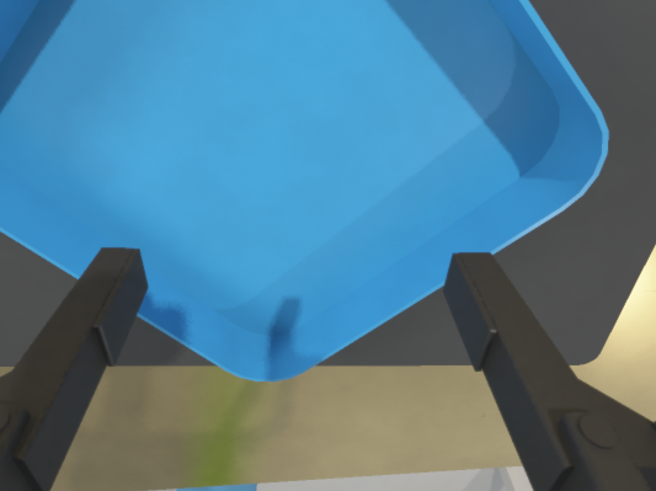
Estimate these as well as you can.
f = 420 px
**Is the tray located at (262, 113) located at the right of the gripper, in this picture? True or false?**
False.

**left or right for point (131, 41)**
Left.

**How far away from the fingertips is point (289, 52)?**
0.117 m.

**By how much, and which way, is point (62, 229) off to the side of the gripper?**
0.122 m left.

